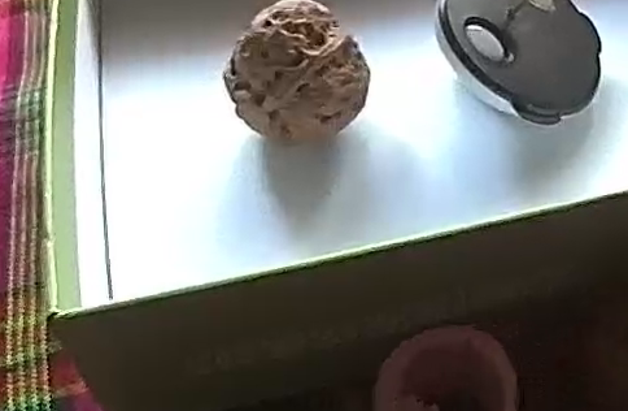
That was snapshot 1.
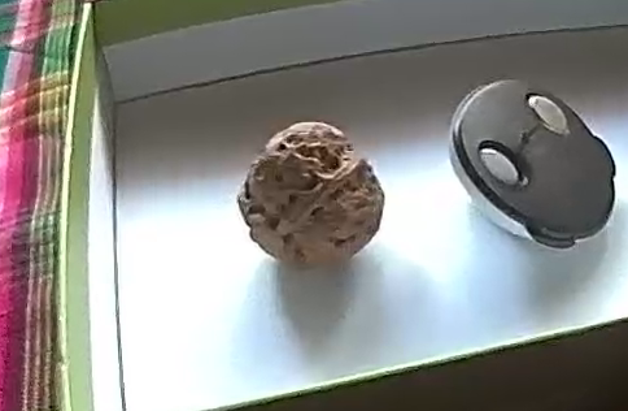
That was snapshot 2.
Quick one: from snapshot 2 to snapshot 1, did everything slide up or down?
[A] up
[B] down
A
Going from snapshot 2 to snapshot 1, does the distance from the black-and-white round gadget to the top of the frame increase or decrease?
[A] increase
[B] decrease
B
